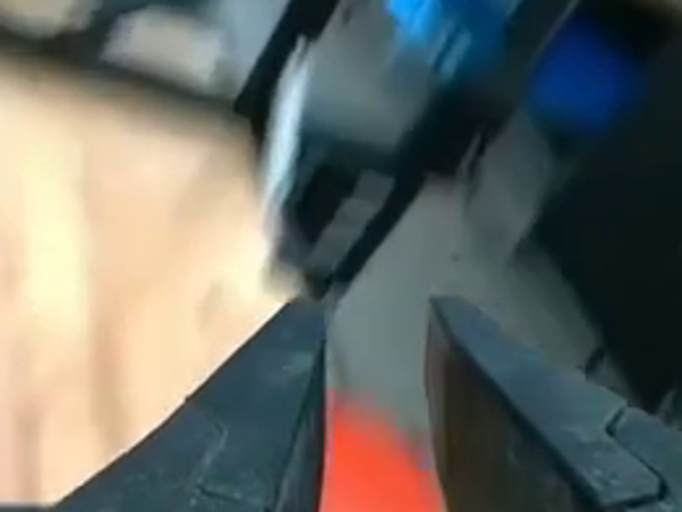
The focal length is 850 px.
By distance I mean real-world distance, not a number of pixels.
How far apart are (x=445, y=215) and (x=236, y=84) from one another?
6.977 ft

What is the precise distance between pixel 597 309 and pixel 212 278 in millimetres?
2375

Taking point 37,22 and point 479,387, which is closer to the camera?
point 479,387

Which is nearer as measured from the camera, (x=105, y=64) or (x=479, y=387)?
(x=479, y=387)

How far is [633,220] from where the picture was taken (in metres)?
2.805

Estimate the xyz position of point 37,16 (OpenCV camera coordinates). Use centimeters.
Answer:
(-28.9, -22.7, 77.5)

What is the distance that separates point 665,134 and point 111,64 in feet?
7.840

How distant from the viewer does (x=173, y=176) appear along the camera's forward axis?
739 mm

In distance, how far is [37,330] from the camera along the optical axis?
0.532 meters

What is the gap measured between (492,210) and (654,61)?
773mm

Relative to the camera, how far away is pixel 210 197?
74.5 centimetres

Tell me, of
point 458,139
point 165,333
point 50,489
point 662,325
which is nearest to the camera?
point 50,489

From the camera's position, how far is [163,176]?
73.2cm

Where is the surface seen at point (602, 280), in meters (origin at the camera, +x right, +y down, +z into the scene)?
(0.861, 0.077, 2.858)

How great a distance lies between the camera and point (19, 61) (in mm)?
741

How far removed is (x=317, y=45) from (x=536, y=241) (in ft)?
8.052

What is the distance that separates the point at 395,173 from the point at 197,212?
0.319 meters

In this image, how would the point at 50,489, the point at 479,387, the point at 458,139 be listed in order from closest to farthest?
the point at 479,387
the point at 50,489
the point at 458,139

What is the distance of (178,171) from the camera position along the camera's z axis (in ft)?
2.464

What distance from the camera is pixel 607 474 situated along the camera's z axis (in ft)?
0.212

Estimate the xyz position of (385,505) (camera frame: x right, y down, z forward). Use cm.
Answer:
(2.6, 15.2, 53.0)

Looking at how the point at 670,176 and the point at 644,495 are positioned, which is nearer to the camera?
the point at 644,495

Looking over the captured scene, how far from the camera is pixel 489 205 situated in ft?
10.657
